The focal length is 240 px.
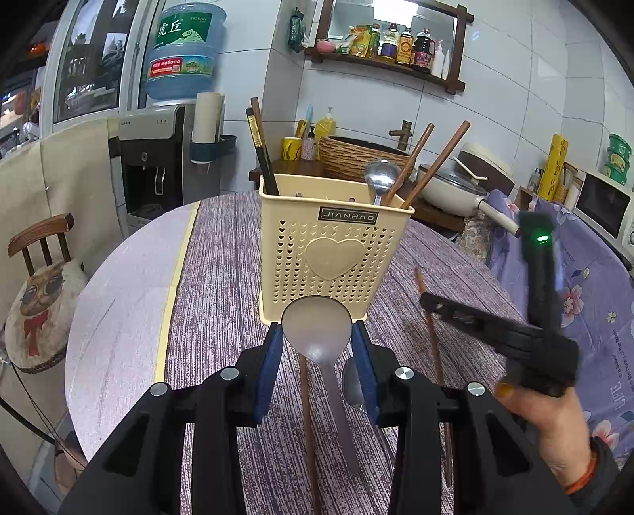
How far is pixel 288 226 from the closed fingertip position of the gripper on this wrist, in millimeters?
98

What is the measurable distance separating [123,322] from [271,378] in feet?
0.834

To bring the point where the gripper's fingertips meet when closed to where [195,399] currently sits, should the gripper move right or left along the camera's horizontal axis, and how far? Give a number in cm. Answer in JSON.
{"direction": "left", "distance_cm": 4.2}

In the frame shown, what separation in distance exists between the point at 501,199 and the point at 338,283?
0.802 meters

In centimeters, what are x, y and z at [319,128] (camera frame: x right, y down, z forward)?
(1.0, -64.0, 100.8)

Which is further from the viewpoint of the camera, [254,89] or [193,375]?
[254,89]

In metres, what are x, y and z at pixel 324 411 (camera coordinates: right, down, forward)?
(0.006, 0.134, 0.195)

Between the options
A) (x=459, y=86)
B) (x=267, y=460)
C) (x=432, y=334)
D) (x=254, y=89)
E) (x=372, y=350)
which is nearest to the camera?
(x=372, y=350)

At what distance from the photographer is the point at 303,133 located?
1046 millimetres

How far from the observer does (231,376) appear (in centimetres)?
7.4

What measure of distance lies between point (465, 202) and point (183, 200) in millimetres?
949

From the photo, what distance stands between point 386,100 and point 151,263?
45.47 inches

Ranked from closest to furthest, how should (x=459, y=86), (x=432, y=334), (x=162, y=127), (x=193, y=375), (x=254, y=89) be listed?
(x=193, y=375) → (x=432, y=334) → (x=162, y=127) → (x=254, y=89) → (x=459, y=86)

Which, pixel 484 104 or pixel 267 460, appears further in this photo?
pixel 484 104

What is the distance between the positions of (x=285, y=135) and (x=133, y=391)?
3.672 feet

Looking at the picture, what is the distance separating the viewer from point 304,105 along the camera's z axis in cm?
102.1

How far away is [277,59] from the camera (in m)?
0.660

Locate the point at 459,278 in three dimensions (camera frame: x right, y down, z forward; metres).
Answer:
(0.281, 0.025, 0.424)

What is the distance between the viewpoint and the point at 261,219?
195 mm

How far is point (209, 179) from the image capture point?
819mm

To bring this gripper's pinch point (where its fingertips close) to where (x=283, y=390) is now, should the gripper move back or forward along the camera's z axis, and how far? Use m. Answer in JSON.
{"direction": "forward", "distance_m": 0.077}

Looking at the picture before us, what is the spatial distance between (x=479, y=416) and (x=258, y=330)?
243mm

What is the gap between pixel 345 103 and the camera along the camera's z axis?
3.214 ft

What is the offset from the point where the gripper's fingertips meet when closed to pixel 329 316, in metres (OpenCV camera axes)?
(0.007, -0.008, -0.003)

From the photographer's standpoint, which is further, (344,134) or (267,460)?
(344,134)

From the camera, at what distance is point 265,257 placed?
217 millimetres

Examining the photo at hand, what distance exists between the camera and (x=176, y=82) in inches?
20.28
